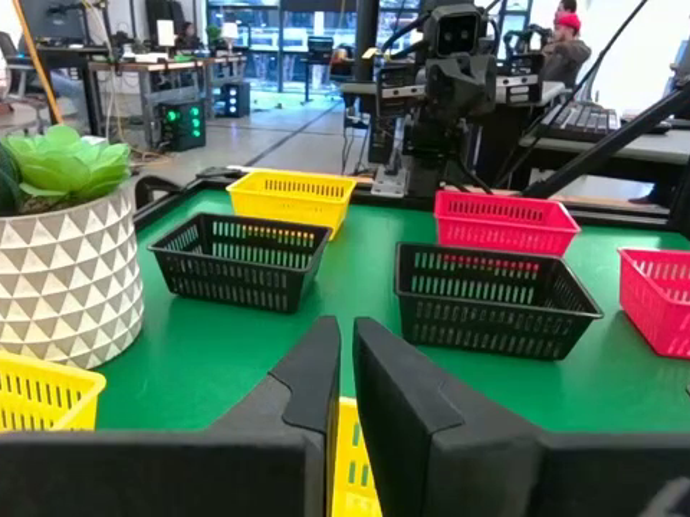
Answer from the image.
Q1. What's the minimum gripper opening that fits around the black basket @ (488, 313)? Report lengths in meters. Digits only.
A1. 0.154

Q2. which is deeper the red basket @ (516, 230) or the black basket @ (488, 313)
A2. red basket

